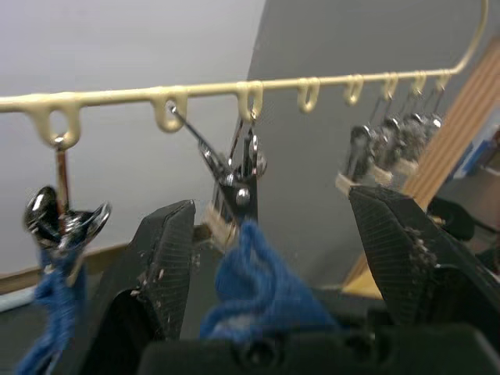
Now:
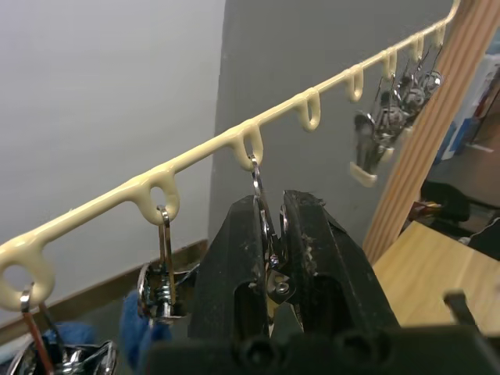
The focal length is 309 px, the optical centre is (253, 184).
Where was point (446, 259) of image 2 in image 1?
hidden
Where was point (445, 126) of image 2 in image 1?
[465, 142]
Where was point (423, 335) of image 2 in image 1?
on the gripper
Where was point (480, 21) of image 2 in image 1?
out of view
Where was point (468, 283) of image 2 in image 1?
hidden
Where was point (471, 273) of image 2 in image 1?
hidden
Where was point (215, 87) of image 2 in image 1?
[243, 75]
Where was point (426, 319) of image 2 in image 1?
hidden
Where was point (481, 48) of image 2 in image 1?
out of view
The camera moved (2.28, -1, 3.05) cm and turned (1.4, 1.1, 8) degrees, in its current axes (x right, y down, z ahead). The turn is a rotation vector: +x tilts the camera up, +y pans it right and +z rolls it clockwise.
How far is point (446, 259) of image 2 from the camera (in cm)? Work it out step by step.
Same point in image 1: hidden, so can't triangulate
Depth ≈ 44.8 cm
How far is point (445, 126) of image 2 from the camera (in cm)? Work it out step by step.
Same point in image 1: (465, 142)
Lens distortion: small
Corrected for the turn = (465, 142) rotated by (-1.4, -1.1, -8) degrees = (448, 122)
Parallax in y = 122 − 126 = -4 px, too small to triangulate
Depth ≈ 38.9 cm
